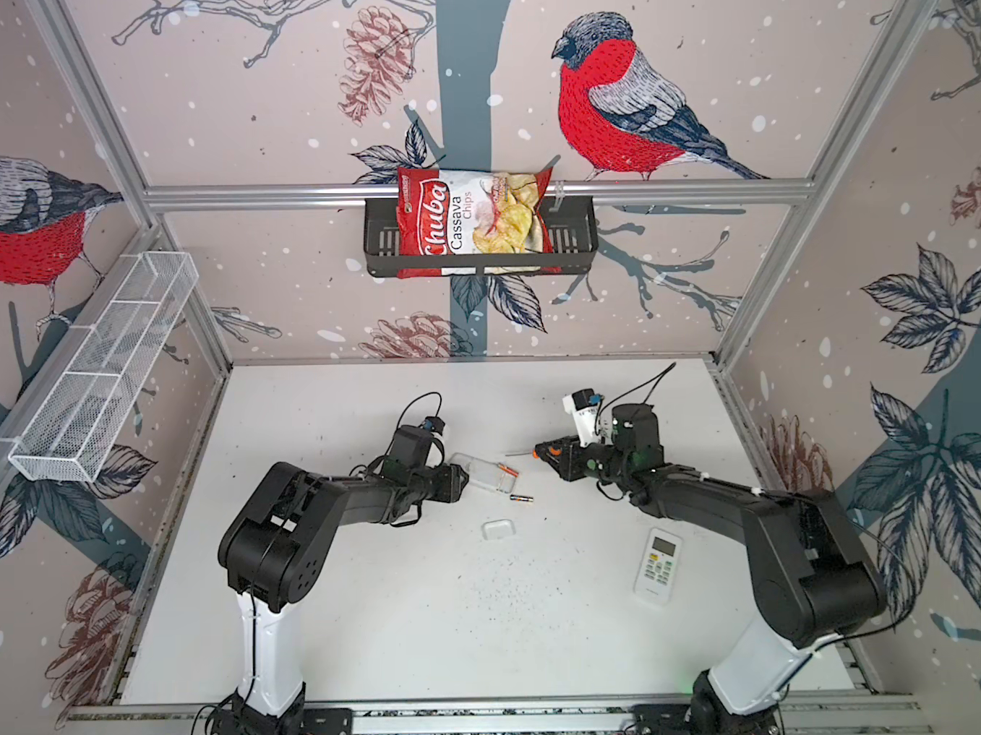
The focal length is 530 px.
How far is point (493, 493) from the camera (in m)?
1.002
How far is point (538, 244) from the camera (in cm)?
88.7
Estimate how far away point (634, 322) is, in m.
1.213
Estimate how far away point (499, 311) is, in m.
1.191
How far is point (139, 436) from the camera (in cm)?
96.7
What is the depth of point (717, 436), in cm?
109.9
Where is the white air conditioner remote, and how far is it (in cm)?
(657, 569), 89.4 cm
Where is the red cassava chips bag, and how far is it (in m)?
(439, 213), 0.884 m
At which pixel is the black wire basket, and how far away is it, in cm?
(575, 227), 96.1 cm
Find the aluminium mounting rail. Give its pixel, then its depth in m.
(832, 733), 0.758 m
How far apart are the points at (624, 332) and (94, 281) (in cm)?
106.0
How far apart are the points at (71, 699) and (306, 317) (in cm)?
79.1
